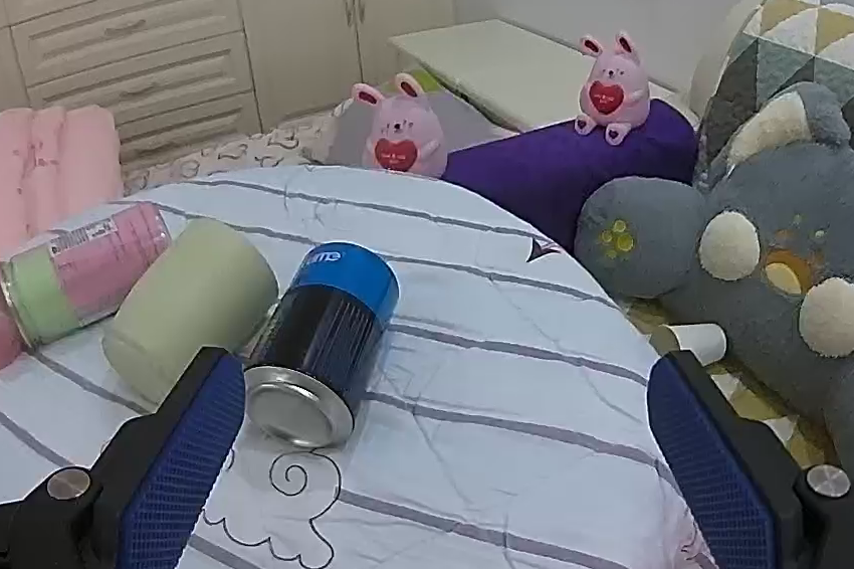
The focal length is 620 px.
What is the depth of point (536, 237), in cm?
47.2
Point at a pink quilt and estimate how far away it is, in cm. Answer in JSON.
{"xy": [31, 172], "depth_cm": 108.5}
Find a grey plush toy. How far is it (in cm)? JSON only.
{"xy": [824, 253], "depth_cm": 63.1}
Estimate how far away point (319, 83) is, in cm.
214.6
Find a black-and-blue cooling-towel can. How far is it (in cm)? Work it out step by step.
Pixel: (315, 344)
Opposite edges: (266, 324), (369, 360)
Apparent size = √((369 - 266)² + (360 - 324)²) = 109 px
True size ≈ 5.7 cm
Distance from the camera = focal length · true size / apparent size = 620 · 5.7 / 109 = 32.4 cm
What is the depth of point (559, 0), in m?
1.653
